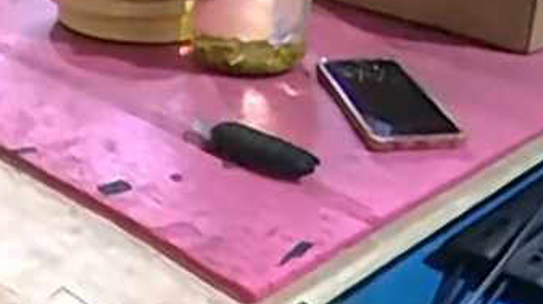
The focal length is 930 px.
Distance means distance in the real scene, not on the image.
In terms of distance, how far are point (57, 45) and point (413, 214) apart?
385 mm

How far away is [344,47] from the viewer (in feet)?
2.967

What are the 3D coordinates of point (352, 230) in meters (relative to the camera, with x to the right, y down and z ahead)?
(0.053, 0.052, 0.625)

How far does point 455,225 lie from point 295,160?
139mm

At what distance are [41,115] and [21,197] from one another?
106 mm

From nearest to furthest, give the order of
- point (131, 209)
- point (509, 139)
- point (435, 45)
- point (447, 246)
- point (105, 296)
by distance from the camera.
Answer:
point (105, 296)
point (131, 209)
point (447, 246)
point (509, 139)
point (435, 45)

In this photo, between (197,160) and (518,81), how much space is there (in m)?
0.314

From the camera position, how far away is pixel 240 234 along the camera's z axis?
607 mm

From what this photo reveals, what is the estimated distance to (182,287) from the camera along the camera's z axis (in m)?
0.567

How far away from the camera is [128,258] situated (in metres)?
0.588

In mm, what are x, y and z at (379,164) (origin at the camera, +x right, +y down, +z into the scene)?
(80, 9, 698)

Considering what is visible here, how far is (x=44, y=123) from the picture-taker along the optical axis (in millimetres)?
717

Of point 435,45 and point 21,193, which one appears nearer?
point 21,193

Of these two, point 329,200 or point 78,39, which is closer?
point 329,200

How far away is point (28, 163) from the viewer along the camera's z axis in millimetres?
672

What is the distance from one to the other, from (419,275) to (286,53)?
24.8 centimetres

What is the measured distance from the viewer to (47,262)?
57.4 cm

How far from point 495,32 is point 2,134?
0.455 metres

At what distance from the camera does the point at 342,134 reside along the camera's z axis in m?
0.744

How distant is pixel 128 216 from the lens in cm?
61.5

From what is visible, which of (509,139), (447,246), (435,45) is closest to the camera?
(447,246)

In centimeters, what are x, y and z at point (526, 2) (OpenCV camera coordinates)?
(22.4, -13.3, 83.5)

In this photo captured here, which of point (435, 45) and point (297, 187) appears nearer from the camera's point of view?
point (297, 187)
